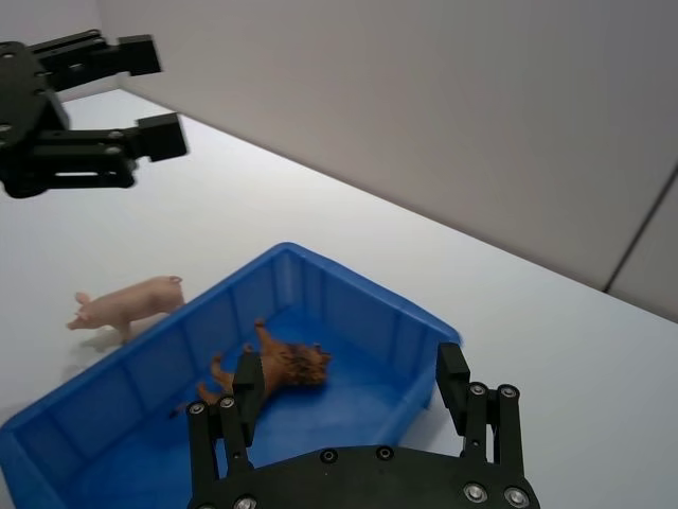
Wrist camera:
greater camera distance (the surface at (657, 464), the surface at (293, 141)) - the surface at (293, 141)
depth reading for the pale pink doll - 356 millimetres
